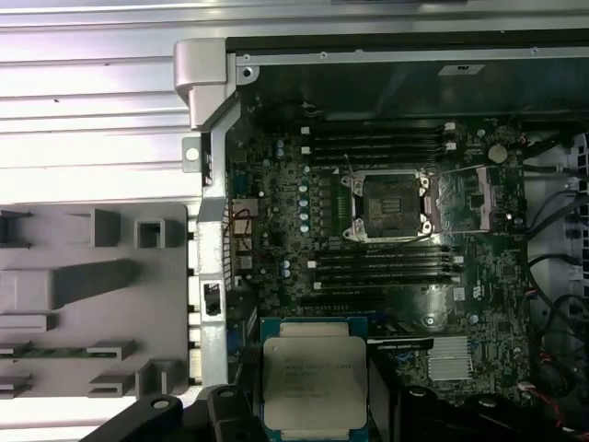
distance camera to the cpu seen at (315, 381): 14 cm
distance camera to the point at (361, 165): 38 cm
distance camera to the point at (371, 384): 14 cm
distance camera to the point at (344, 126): 38 cm
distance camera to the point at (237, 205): 35 cm
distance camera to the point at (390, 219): 38 cm
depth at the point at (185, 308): 39 cm
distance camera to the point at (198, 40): 23 cm
